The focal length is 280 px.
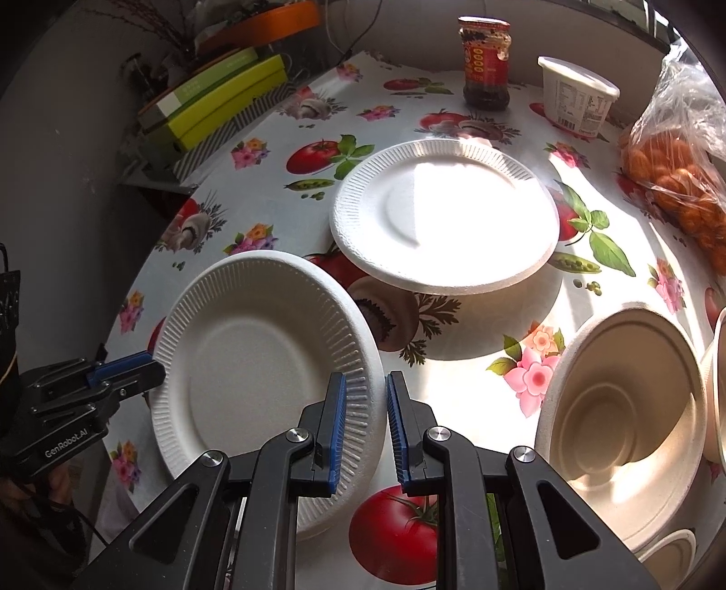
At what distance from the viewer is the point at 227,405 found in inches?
5.95

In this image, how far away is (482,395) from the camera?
0.142m

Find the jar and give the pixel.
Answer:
[484, 64]

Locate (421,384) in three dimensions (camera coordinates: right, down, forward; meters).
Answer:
(0.034, 0.043, 0.153)

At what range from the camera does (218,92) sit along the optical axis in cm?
33.2

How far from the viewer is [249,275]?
161 millimetres

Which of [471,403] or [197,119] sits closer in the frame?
[471,403]

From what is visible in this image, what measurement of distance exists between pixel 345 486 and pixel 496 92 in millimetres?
429

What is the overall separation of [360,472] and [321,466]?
49 millimetres

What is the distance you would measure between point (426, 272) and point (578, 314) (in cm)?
11.1

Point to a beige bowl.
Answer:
(631, 422)

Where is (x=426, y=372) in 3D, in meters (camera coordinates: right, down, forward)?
(0.037, 0.037, 0.156)

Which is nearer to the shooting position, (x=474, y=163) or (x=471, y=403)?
(x=471, y=403)

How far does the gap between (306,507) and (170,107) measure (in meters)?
0.570

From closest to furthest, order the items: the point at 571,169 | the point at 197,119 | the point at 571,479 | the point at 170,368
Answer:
the point at 571,479
the point at 170,368
the point at 571,169
the point at 197,119

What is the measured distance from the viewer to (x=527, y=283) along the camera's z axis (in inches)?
6.46

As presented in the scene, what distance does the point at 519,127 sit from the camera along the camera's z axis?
24.9 centimetres

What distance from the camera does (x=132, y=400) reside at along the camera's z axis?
0.196 m

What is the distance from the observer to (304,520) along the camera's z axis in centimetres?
11.0
